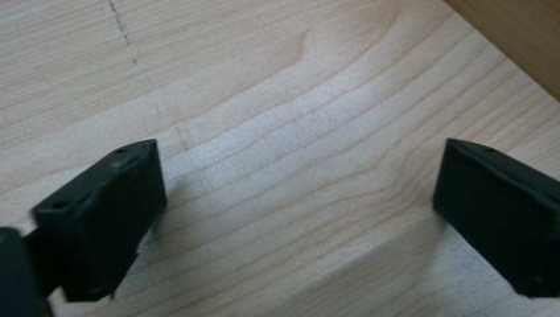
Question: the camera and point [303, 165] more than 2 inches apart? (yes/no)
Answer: Yes.

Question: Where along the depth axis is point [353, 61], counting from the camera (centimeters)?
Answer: Around 12.0 centimeters.

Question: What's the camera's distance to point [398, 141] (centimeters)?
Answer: It's 10.5 centimeters away.

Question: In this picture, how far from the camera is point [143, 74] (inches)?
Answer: It's about 4.6 inches away.

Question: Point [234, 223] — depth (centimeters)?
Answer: That's 9.3 centimeters.

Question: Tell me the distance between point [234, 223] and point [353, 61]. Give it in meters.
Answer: About 0.081 meters apart.

